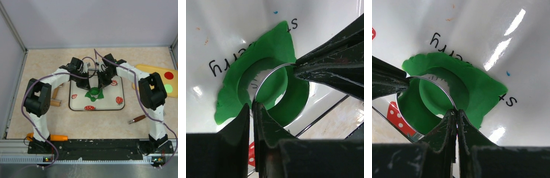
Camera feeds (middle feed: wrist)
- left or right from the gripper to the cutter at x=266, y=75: right
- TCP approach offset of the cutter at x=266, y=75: 2 cm
